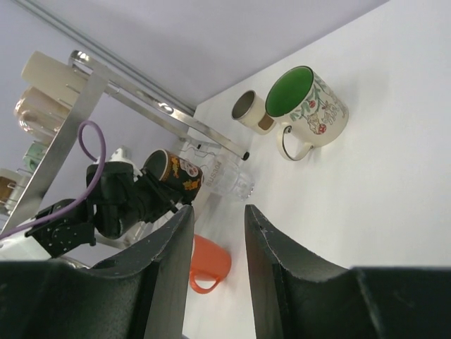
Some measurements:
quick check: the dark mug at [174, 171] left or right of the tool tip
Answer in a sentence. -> Relative to my fingers, the dark mug at [174, 171] is on my left.
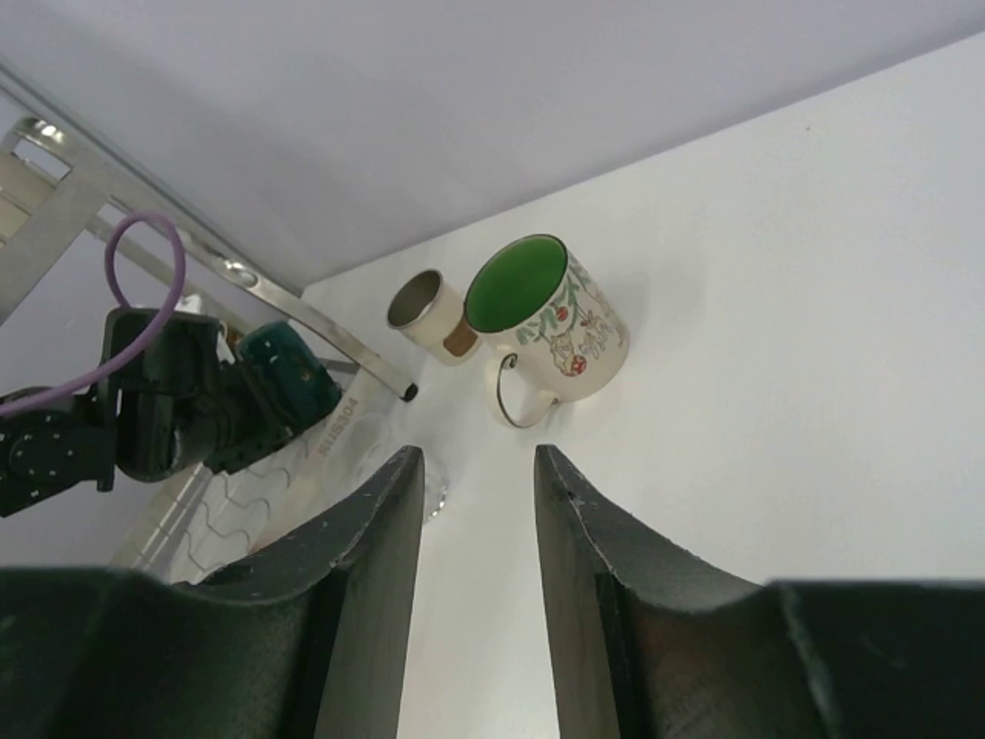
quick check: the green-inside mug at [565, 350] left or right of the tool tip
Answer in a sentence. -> Relative to my fingers, the green-inside mug at [565, 350] is on my right.
